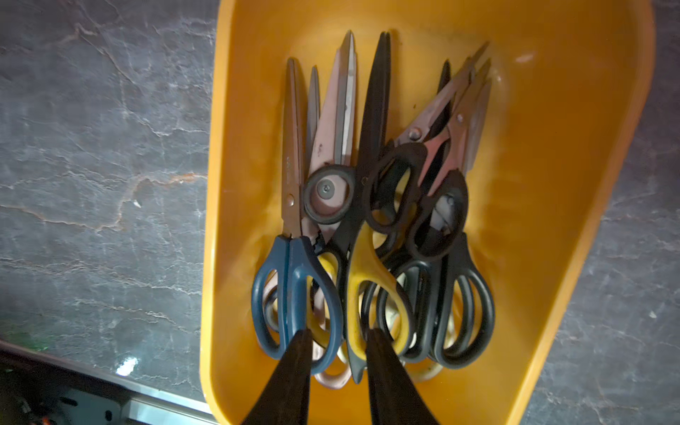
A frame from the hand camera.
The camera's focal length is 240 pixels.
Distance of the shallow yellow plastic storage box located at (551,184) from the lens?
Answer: About 11.2cm.
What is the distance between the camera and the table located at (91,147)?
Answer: About 16.9cm.
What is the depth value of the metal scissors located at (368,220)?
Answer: About 12.6cm.
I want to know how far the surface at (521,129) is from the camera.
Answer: About 13.1cm.
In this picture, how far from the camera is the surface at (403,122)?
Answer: About 15.3cm.
